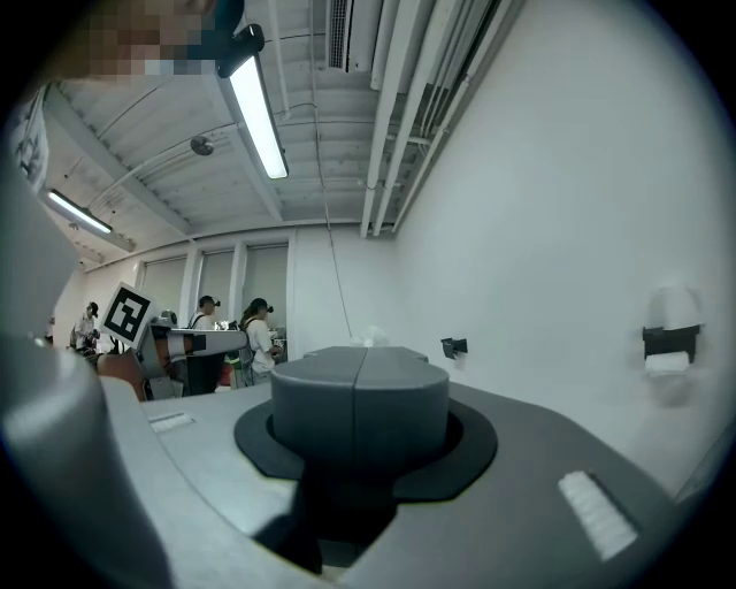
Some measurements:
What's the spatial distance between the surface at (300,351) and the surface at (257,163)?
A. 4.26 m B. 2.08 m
B
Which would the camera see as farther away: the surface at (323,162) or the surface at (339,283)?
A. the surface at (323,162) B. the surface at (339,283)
B
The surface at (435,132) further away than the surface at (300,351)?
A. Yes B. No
B
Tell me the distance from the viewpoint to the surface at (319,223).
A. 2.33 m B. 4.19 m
A
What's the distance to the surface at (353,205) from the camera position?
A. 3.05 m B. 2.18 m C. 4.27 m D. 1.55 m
B
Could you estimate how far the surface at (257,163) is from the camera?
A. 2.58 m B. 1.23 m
B
